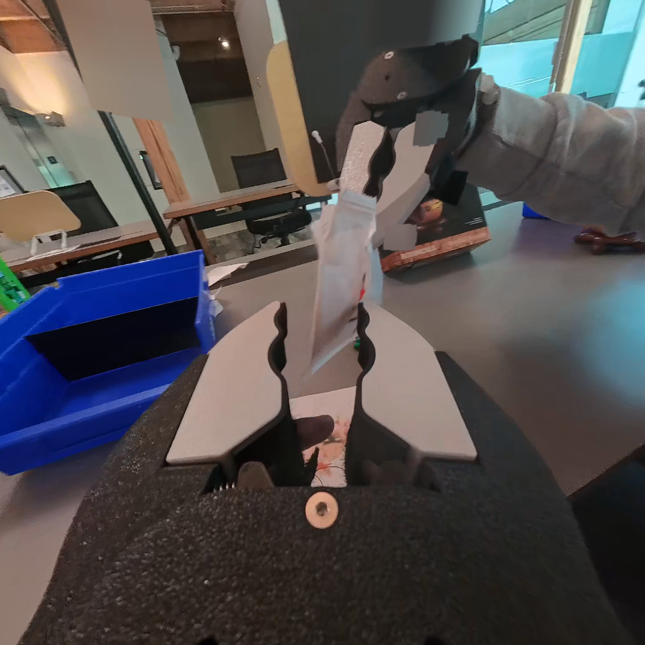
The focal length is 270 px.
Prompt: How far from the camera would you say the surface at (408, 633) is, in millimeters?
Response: 37 millimeters

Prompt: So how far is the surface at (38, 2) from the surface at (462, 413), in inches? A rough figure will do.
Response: 268 inches

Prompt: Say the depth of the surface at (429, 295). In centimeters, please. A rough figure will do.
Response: 42 centimeters

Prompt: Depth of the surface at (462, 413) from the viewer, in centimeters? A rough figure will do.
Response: 7 centimeters

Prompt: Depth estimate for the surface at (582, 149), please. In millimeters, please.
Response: 222 millimeters

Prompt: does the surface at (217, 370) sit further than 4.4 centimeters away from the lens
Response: Yep

